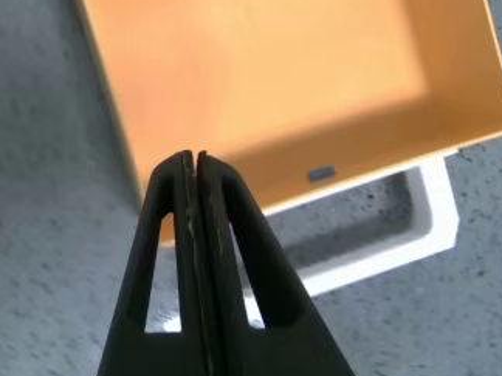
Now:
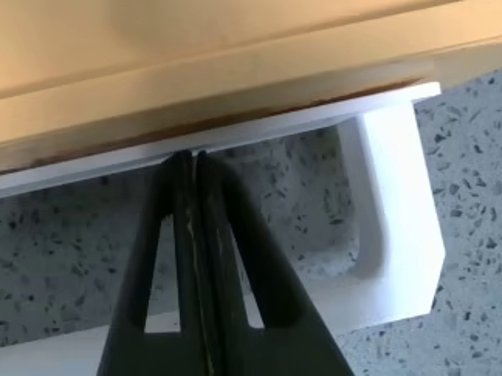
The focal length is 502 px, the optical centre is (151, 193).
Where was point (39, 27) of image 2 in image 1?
out of view
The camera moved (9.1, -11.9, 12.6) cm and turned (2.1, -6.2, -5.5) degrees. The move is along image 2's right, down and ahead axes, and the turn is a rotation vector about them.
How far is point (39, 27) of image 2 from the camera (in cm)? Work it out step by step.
Match in image 1: out of view, so can't triangulate
Depth ≈ 9.3 cm
